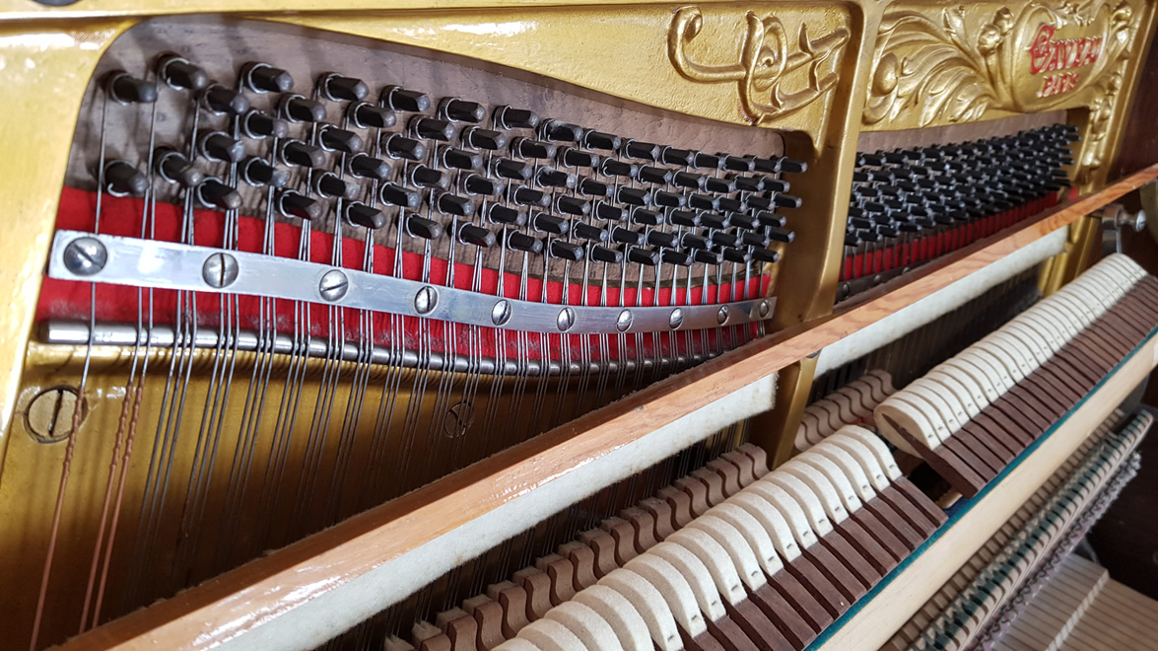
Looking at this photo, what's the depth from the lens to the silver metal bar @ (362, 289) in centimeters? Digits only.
57.9
